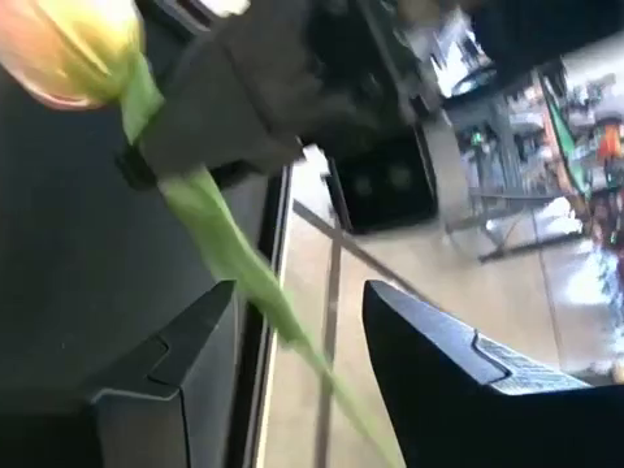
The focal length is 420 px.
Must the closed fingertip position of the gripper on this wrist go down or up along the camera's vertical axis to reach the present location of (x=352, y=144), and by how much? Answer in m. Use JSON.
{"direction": "up", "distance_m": 0.048}

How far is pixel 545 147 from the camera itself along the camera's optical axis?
3.259 metres

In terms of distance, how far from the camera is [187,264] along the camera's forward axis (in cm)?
46.6

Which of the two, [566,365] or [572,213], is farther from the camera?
[566,365]

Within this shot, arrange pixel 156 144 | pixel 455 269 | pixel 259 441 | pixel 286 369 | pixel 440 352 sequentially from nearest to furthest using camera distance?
1. pixel 440 352
2. pixel 156 144
3. pixel 259 441
4. pixel 286 369
5. pixel 455 269

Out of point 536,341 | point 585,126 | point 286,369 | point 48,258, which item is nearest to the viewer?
point 48,258

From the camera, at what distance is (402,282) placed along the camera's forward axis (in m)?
2.559

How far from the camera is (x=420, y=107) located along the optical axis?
143 mm

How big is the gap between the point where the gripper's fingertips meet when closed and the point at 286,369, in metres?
1.641

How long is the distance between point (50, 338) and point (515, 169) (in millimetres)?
3468

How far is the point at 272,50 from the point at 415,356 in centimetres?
8.7

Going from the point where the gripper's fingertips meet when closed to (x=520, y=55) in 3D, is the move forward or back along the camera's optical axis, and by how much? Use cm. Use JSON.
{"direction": "forward", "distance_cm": 2.0}

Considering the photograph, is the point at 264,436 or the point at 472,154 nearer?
the point at 264,436

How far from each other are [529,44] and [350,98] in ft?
0.175

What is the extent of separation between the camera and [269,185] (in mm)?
614

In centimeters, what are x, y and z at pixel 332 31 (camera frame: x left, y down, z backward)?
(-0.6, -5.8, -12.3)

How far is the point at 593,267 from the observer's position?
448.6 cm

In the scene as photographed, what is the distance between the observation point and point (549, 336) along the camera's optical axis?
167.35 inches

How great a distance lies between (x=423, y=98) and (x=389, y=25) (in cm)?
2.9

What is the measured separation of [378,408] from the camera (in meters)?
2.044

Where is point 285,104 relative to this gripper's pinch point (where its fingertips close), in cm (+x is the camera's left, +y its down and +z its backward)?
(0.7, -5.4, -0.9)

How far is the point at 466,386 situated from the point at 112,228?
0.410m

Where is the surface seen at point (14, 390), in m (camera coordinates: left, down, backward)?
(0.232, 0.123, -0.308)

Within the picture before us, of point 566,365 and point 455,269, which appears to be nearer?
point 455,269

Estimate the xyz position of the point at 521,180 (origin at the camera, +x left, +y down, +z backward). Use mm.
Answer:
(-1525, -396, -3240)

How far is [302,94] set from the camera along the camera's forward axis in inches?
4.81

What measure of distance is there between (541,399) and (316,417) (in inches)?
71.30
